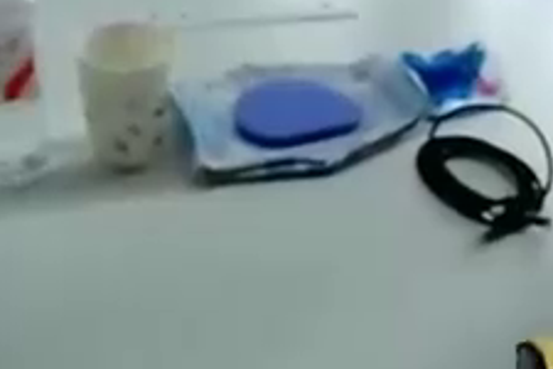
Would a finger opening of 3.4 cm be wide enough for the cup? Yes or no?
no

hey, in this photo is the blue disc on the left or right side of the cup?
right

